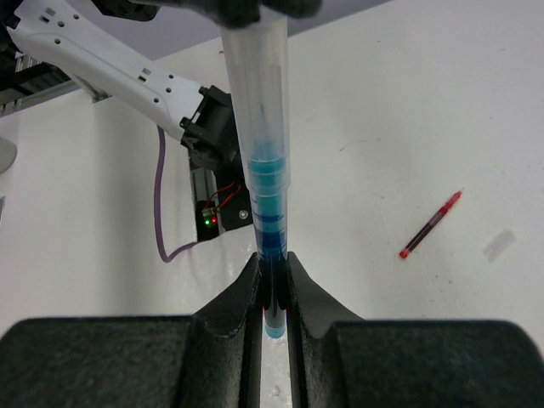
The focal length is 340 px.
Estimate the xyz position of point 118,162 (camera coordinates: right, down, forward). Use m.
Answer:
(-0.282, -0.082, 0.586)

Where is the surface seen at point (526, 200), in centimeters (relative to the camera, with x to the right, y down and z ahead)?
(30.9, -1.1, 41.2)

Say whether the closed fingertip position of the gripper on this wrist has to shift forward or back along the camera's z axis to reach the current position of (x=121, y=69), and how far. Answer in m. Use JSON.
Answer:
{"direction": "forward", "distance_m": 0.207}

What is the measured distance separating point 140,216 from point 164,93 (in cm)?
23.3

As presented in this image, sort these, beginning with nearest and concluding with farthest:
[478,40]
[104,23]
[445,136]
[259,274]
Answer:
[259,274]
[445,136]
[478,40]
[104,23]

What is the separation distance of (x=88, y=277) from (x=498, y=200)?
0.59m

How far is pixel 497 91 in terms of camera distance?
0.47 meters

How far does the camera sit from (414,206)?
1.451ft

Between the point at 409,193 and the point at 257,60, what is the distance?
421 mm

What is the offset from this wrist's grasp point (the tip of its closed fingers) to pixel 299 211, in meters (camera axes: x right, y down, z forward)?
(0.031, -0.015, 0.329)

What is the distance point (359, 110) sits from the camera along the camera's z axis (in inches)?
20.30

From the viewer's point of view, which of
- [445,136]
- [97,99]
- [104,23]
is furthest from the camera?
[97,99]

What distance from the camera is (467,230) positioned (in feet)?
1.36

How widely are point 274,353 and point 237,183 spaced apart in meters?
0.24

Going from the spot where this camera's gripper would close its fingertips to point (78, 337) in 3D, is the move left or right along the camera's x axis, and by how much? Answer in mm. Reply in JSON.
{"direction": "left", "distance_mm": 19}

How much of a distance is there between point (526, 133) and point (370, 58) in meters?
0.26

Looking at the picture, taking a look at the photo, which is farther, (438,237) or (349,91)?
(349,91)

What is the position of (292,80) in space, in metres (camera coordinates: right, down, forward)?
(0.024, -0.220, 0.570)

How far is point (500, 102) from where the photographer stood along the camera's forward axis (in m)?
0.47

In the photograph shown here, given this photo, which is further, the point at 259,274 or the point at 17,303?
the point at 17,303

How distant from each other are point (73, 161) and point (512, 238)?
2.324 ft

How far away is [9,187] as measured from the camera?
63.1 centimetres

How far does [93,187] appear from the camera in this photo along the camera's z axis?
0.58 metres

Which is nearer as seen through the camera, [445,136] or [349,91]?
[445,136]

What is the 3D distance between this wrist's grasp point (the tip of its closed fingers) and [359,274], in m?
0.30

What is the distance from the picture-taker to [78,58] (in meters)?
0.34

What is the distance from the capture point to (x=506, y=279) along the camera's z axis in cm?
38.5
